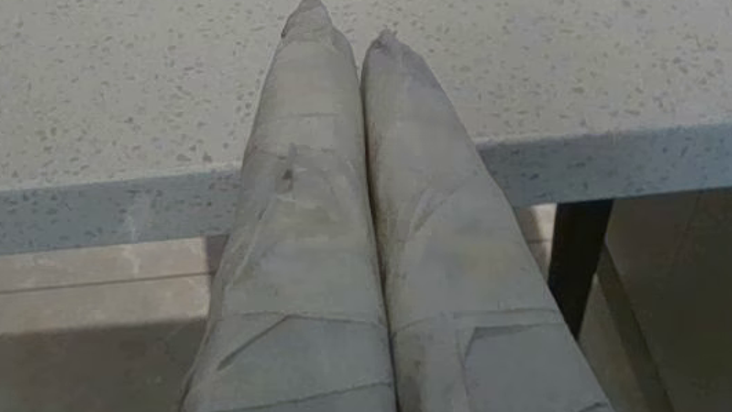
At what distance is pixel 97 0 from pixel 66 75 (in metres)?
0.048

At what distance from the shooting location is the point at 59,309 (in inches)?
52.21

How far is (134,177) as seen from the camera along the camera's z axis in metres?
0.304

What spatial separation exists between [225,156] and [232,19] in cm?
7.9

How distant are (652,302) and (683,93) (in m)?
0.982

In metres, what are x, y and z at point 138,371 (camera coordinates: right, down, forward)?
(-0.328, 0.235, 1.268)

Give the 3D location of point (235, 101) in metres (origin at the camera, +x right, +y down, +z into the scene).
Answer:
(-0.050, -0.039, 0.329)

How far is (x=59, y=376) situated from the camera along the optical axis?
49.54 inches

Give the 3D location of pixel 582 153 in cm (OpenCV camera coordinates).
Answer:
(7.4, -1.9, 31.8)

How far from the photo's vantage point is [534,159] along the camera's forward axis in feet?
1.043

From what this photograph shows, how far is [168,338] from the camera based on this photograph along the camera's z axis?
4.267ft

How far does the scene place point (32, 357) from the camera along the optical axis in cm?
127.5

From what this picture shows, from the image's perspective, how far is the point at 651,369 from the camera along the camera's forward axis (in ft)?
4.189

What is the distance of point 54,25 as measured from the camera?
0.359m

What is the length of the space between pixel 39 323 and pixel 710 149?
1.176 meters

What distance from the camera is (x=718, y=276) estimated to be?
3.532 ft
